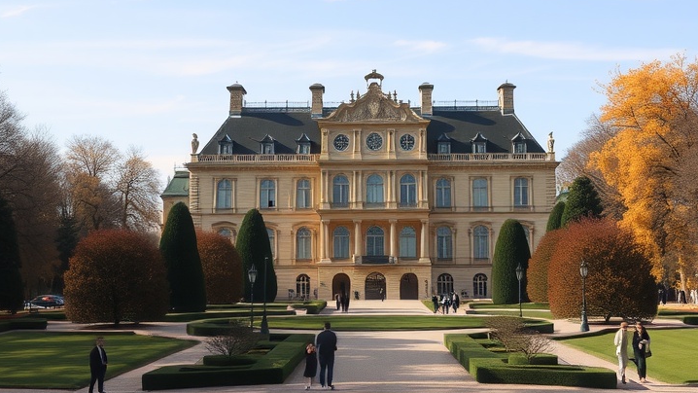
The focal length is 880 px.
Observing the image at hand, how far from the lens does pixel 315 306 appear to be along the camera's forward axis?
151 feet

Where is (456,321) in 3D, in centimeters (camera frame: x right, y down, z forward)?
(462, 536, 3784)

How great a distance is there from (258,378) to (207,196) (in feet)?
158

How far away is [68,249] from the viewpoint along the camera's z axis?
63.5m

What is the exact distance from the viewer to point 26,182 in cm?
4987

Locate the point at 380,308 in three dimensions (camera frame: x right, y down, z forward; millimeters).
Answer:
(1830, 6469, 50929)

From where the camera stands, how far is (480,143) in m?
66.2

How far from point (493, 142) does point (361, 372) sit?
47.8 meters

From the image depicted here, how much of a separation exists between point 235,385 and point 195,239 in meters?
25.6

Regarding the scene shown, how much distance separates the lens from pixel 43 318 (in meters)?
39.3

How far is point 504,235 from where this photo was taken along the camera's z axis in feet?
170

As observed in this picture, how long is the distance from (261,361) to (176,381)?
2523 millimetres

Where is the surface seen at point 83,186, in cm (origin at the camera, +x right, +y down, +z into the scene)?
(-2036, -80, 6785)

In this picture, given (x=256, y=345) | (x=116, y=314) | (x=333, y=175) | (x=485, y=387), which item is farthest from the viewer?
(x=333, y=175)

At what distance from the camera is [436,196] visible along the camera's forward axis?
6590cm

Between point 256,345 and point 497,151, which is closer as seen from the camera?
point 256,345

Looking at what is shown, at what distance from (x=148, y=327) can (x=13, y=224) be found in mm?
12844

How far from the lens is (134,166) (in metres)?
71.4

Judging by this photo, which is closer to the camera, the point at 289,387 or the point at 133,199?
the point at 289,387

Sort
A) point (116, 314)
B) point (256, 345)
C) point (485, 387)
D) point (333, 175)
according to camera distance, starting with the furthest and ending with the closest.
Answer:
point (333, 175) > point (116, 314) > point (256, 345) > point (485, 387)

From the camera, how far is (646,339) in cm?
1879

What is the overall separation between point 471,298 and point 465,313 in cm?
1956

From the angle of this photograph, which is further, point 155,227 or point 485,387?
point 155,227
